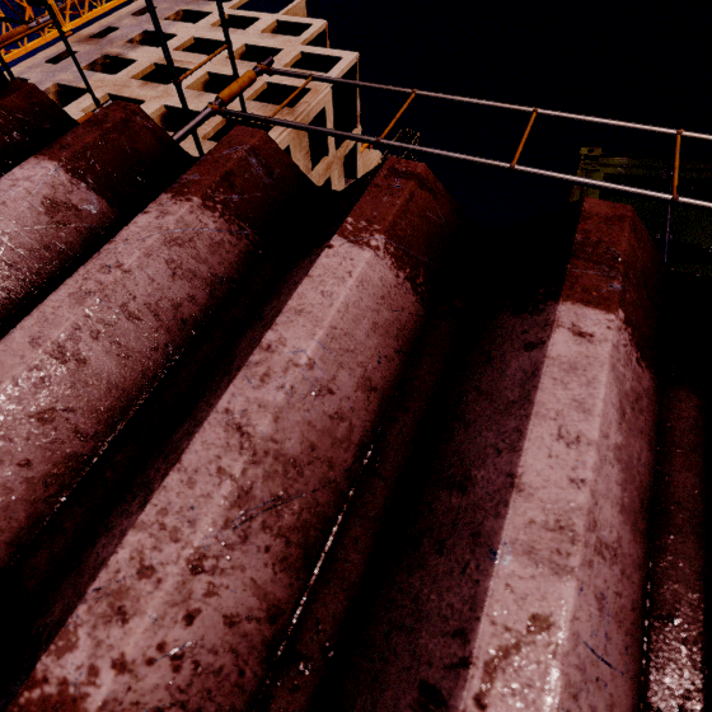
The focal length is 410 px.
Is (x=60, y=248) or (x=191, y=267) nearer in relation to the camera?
(x=191, y=267)

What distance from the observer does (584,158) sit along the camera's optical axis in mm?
3277

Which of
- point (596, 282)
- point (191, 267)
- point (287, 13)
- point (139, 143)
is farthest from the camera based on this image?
point (287, 13)

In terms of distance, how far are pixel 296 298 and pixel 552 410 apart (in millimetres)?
521

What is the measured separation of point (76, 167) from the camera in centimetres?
119

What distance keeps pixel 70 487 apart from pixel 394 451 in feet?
2.11

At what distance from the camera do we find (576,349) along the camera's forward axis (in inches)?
30.1

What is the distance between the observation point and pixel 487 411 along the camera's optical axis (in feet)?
2.49

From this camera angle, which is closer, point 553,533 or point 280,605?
point 553,533

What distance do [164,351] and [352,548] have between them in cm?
60

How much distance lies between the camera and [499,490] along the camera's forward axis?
2.10ft

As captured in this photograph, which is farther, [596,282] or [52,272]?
[52,272]

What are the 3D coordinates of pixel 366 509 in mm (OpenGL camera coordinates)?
(18, -282, -747)

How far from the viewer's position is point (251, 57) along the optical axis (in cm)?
2637

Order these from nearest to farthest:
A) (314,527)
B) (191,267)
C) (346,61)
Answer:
(314,527) < (191,267) < (346,61)

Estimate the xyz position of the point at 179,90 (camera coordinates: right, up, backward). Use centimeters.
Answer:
(-96, 143, -218)

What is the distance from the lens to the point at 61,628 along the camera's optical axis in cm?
53

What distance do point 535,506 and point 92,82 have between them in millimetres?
31741

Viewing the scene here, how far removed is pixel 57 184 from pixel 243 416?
1.01 metres

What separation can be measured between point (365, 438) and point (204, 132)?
22.9 meters

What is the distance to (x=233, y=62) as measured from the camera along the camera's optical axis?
2.47m

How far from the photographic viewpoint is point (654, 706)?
1.95 feet

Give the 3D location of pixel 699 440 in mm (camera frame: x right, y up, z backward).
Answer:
(659, -163, -814)
